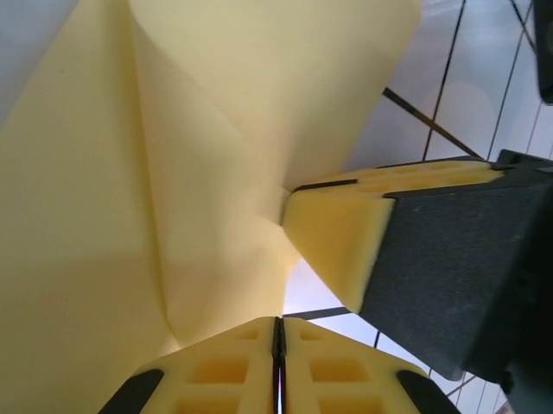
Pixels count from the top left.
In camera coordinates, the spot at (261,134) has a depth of 10.7 cm.
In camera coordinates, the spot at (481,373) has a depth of 9.6 cm.
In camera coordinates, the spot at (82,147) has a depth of 7.5 cm.
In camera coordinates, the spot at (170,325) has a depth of 9.9 cm.
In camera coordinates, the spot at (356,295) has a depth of 9.4 cm.
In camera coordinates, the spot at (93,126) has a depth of 7.6 cm.
